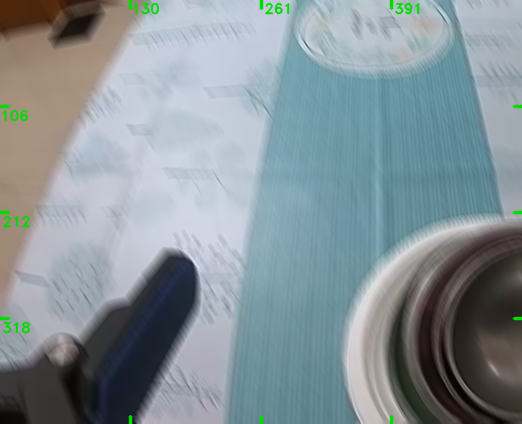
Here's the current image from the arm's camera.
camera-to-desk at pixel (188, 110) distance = 518 mm
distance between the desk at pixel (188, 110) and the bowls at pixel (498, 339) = 412 mm
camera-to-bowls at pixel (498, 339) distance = 235 mm
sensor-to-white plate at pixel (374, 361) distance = 315 mm
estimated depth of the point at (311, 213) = 411 mm
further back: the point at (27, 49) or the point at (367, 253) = the point at (27, 49)
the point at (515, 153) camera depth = 395 mm
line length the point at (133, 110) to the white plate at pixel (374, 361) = 403 mm
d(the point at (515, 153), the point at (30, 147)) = 1810 mm
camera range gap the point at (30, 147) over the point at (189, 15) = 1072 mm
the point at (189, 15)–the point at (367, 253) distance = 467 mm
